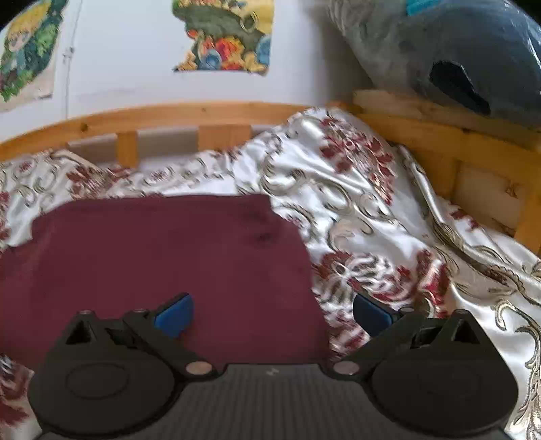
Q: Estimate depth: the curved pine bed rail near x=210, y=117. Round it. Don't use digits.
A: forty-nine centimetres
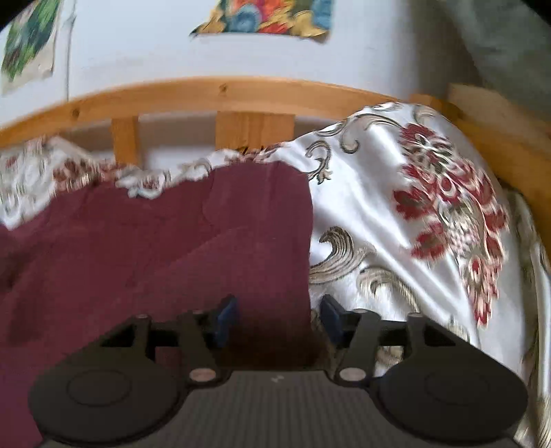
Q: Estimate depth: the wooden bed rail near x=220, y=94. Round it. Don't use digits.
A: thirty-two centimetres
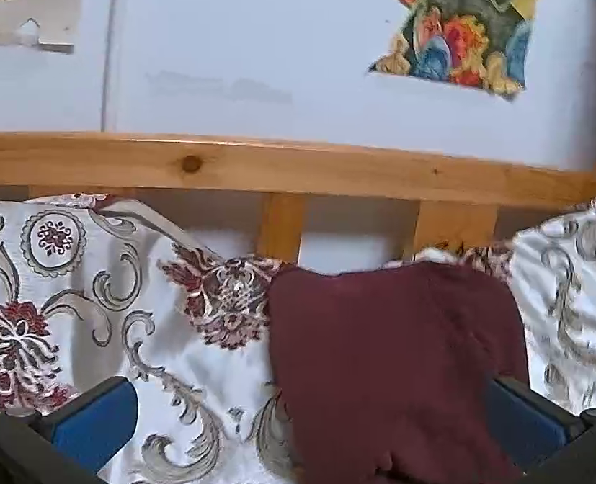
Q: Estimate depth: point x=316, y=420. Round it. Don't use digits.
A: thirty-eight centimetres
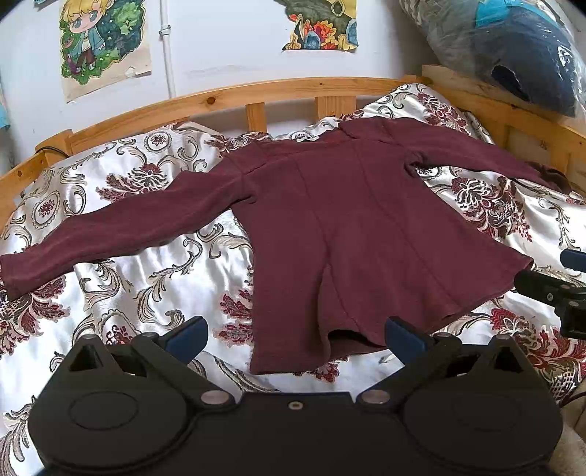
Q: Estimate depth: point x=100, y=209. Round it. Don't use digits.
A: thirty-three centimetres
